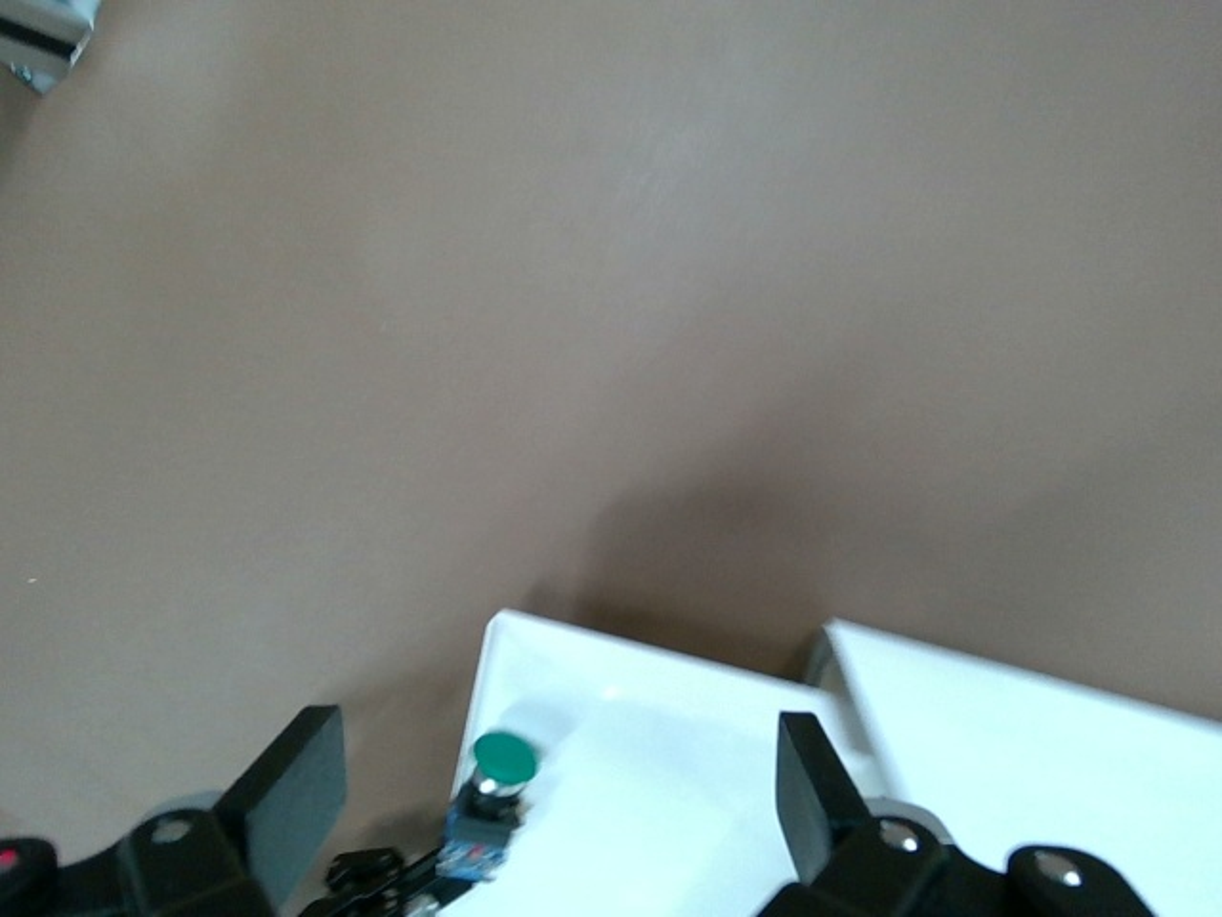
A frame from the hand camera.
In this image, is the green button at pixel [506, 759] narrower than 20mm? No.
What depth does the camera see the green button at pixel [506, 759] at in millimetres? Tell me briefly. The green button at pixel [506, 759] appears at a camera distance of 397mm.
